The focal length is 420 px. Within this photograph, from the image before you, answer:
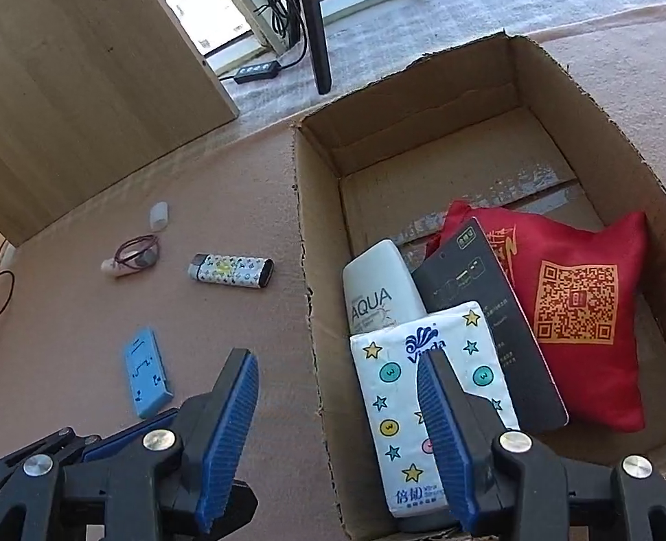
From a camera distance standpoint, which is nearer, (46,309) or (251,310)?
(251,310)

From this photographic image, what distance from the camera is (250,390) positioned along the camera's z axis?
4.39 inches

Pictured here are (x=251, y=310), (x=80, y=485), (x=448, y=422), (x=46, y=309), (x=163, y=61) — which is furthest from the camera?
(x=46, y=309)

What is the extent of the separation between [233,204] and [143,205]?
155 mm

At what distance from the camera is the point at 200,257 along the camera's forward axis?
345 millimetres

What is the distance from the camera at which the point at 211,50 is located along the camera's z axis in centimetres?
54.5

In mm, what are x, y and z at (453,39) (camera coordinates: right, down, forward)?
(118, -225, 360)

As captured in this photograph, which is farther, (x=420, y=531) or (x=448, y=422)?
(x=420, y=531)

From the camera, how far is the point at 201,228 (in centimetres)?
38.0

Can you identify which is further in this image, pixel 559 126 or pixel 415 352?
pixel 559 126

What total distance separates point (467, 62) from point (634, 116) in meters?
0.129

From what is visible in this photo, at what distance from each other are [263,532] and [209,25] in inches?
23.32

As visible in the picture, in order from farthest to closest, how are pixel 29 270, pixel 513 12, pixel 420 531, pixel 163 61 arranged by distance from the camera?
pixel 29 270 > pixel 163 61 > pixel 513 12 > pixel 420 531

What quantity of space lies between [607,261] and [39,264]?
0.699m

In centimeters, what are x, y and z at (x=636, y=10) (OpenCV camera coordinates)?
(28.6, -24.0, 26.5)

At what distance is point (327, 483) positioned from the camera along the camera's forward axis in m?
0.219

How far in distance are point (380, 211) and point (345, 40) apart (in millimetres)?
273

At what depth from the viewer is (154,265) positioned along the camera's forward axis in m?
0.389

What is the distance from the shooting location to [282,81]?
1.483 ft

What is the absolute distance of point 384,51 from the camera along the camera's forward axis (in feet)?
1.300

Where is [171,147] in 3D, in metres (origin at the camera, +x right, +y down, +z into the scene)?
(-0.202, -0.152, 0.486)

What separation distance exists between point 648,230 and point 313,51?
33.9 cm

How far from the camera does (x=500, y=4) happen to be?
358 millimetres
